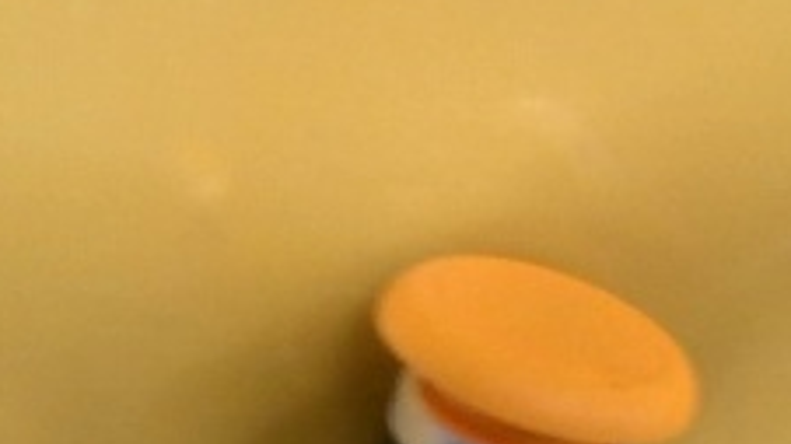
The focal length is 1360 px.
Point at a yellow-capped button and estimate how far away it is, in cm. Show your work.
Position in the image: (537, 358)
Opposite edges: (374, 315), (694, 406)
Span in pixels = sqrt((694 - 374)^2 + (406 - 315)^2) = 333 px
Physical span: about 3.9 cm
Depth = focal length * physical span / span in pixels = 1360 * 3.9 / 333 = 15.9 cm
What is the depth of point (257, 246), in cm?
17.3
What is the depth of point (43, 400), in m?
0.176
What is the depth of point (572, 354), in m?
0.158
